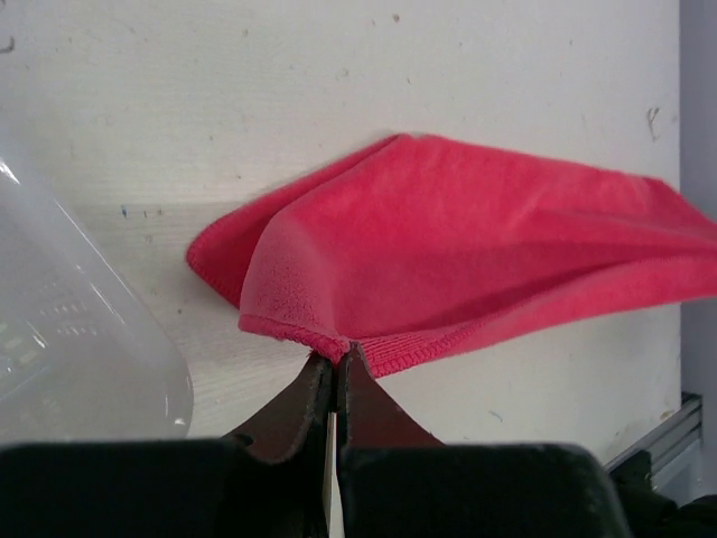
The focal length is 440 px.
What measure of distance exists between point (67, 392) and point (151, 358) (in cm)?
4.3

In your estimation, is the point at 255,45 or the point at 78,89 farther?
the point at 255,45

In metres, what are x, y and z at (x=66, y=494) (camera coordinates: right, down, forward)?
(-0.021, 0.016, 0.031)

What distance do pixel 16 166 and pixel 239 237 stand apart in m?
0.114

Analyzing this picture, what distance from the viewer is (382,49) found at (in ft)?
1.087

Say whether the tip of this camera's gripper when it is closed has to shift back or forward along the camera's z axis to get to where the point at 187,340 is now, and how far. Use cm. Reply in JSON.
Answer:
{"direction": "forward", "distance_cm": 11.3}

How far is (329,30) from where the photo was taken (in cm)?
30.5

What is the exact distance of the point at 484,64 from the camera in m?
0.396

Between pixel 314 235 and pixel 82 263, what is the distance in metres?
0.131

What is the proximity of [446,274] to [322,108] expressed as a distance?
0.528 feet

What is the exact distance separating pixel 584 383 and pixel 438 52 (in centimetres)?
40.7

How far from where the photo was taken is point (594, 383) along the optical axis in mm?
534

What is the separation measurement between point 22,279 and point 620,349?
623 mm

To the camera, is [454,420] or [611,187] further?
[611,187]

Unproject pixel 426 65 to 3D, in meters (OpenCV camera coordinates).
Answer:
(0.050, -0.170, 0.357)

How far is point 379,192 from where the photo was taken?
12.73 inches

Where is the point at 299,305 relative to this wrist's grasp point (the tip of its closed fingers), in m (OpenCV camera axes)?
(-0.019, -0.011, 0.031)

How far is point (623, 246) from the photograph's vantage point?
0.428 m

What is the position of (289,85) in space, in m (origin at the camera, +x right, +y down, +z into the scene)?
(-0.051, -0.125, 0.291)

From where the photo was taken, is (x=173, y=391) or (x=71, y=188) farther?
(x=173, y=391)

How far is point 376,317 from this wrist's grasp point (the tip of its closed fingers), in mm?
171

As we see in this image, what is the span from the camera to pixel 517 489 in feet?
0.104

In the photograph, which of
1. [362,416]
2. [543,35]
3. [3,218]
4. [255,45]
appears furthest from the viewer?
[543,35]

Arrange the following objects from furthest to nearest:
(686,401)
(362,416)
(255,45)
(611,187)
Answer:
(686,401) > (611,187) > (255,45) > (362,416)

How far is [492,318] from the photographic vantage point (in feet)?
1.214

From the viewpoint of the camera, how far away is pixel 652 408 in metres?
0.632

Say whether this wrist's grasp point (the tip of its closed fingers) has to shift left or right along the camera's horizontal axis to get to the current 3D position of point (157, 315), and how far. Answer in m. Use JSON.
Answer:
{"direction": "left", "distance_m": 0.112}
